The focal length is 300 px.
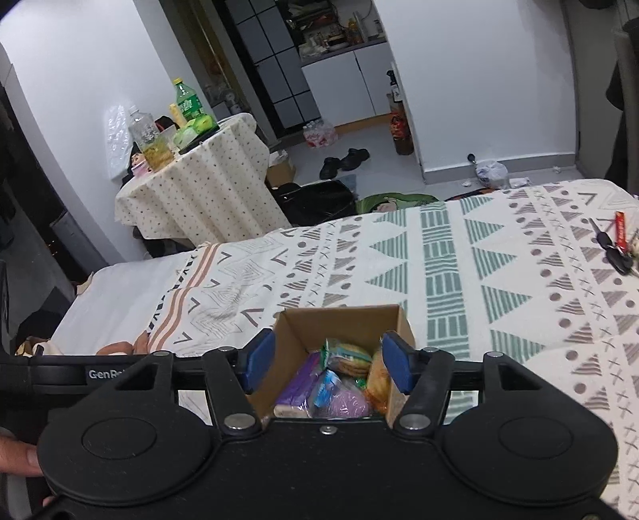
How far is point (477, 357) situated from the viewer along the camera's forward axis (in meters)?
0.325

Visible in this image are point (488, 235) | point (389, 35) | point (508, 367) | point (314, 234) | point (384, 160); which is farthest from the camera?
point (384, 160)

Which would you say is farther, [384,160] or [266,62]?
[266,62]

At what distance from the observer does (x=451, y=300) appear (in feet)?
1.354

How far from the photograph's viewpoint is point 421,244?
52.7cm

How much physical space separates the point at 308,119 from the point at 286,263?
9.878ft

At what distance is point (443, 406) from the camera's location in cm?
6.2

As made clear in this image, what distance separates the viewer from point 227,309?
58.3 cm

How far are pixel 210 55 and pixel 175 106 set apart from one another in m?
2.402

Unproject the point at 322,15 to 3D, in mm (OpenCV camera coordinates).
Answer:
(-58, -2455, 2211)

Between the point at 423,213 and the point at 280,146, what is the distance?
2850 millimetres

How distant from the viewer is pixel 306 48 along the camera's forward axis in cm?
230.5

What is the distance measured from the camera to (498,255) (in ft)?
1.415

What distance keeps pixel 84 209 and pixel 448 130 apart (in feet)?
6.716

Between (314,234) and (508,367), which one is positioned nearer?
(508,367)

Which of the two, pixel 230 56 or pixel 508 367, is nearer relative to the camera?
pixel 508 367

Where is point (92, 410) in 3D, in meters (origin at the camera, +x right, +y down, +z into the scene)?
(-0.055, 0.034, 0.046)

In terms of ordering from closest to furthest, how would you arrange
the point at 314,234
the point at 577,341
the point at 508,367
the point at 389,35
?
1. the point at 508,367
2. the point at 577,341
3. the point at 314,234
4. the point at 389,35

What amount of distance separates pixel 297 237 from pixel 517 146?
4.418 ft

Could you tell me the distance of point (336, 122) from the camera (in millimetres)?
2613

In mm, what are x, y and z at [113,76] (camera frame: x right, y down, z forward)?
(-1300, -1122, 1178)

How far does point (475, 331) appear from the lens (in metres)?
0.353

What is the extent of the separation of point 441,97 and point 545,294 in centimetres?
123.5
